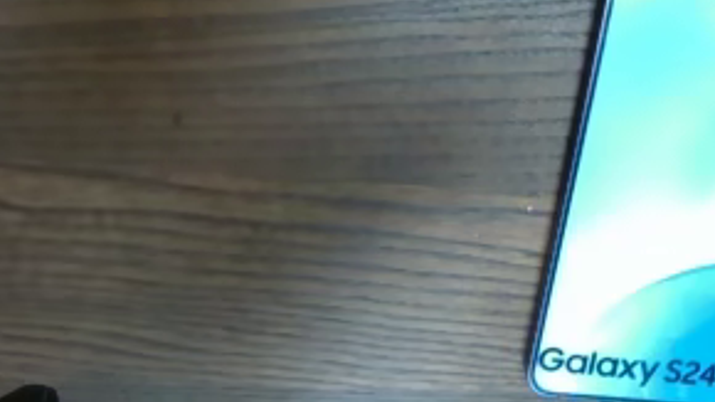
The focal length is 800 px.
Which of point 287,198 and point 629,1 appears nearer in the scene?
point 629,1

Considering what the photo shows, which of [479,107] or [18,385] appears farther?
[18,385]

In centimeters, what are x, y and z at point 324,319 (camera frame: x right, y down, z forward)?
(-1.0, 3.9, 27.1)

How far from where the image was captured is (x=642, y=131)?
244 millimetres

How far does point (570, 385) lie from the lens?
0.271 m

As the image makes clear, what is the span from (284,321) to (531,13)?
128 mm

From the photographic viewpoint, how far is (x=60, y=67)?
24.6 cm

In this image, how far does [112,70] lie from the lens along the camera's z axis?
0.246 metres

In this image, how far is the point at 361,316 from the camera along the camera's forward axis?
27.1cm

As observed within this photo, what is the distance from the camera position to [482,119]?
0.251m

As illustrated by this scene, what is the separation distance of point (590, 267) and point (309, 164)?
9.7 cm

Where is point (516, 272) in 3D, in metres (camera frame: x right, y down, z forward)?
(0.054, 0.024, 0.267)

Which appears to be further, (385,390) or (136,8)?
(385,390)

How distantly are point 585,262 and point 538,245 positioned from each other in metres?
0.016

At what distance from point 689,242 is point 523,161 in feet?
0.203

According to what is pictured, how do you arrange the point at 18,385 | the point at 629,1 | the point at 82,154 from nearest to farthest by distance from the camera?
the point at 629,1 < the point at 82,154 < the point at 18,385

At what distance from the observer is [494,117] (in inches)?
9.87

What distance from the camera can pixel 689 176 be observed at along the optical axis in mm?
248

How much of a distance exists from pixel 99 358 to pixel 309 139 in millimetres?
100

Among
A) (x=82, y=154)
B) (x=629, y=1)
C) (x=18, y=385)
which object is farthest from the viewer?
(x=18, y=385)

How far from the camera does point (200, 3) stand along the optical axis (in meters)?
0.240

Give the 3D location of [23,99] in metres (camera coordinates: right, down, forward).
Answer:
(-0.097, -0.030, 0.249)

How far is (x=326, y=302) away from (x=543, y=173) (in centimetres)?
8.3
